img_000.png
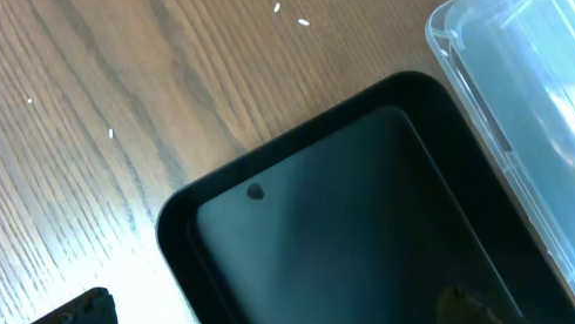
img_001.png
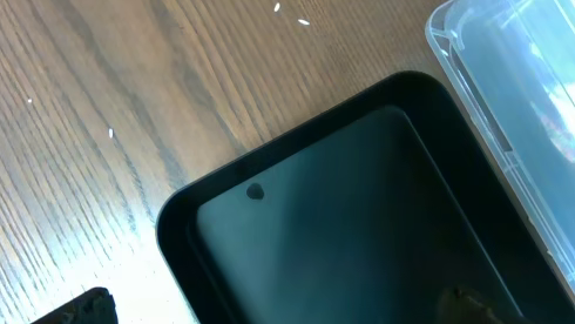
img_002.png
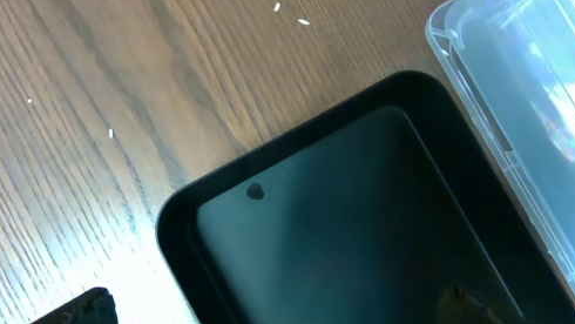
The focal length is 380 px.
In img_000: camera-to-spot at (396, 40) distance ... 27.7 cm
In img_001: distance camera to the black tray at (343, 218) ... 25.5 cm
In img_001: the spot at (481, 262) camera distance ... 26.0 cm
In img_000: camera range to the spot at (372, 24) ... 27.7 cm
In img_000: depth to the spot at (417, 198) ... 26.1 cm
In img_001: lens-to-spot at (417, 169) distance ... 26.3 cm
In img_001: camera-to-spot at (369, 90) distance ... 22.9 cm
